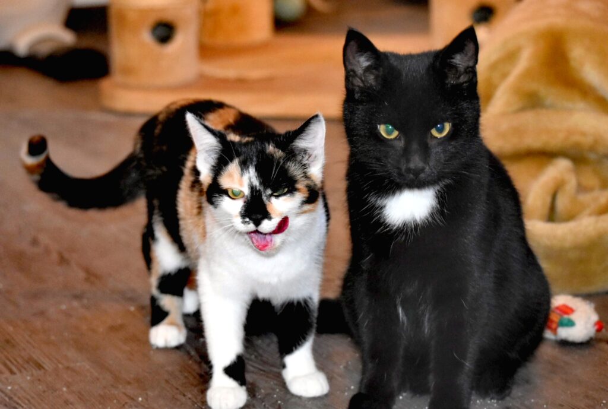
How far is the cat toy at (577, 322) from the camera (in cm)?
160.7
